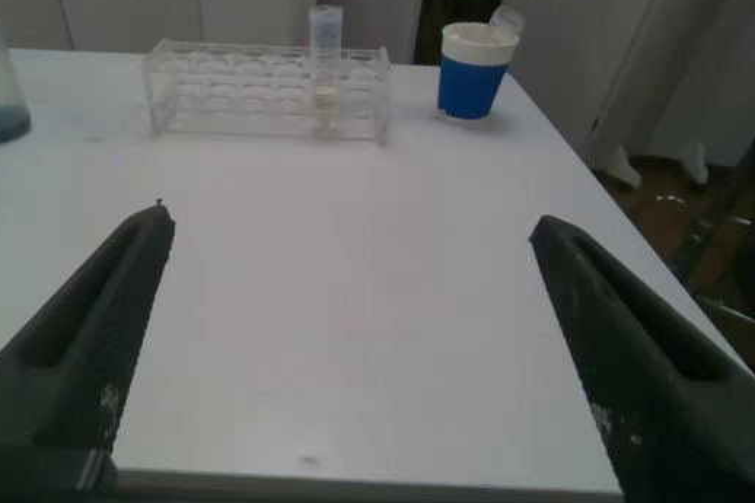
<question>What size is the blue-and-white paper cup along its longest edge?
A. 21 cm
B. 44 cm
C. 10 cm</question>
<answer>C. 10 cm</answer>
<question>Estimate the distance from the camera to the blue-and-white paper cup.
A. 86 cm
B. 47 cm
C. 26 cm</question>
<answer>B. 47 cm</answer>
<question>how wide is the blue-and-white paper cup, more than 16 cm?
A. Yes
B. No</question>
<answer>B. No</answer>
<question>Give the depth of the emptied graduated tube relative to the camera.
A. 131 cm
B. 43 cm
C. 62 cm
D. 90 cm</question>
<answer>B. 43 cm</answer>
